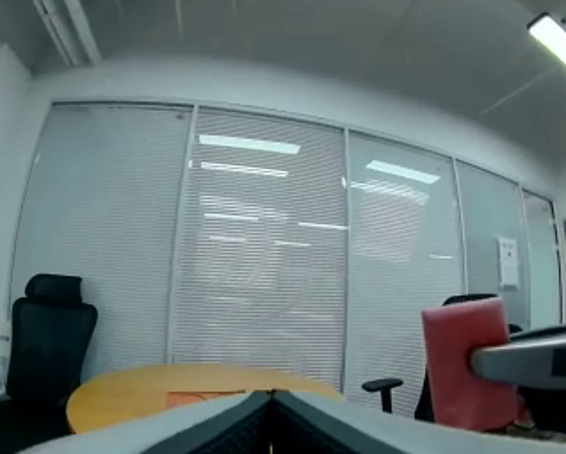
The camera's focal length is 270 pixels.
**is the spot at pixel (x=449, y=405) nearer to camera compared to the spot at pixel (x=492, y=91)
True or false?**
True

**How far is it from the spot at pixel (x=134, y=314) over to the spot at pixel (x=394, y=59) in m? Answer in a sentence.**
The distance separating the spot at pixel (x=134, y=314) and the spot at pixel (x=394, y=59) is roughly 3.20 meters.

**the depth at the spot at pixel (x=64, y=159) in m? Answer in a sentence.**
In this image, the depth of the spot at pixel (x=64, y=159) is roughly 1.54 meters.

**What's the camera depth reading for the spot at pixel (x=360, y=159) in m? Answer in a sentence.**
From the lens, the spot at pixel (x=360, y=159) is about 2.06 meters away.

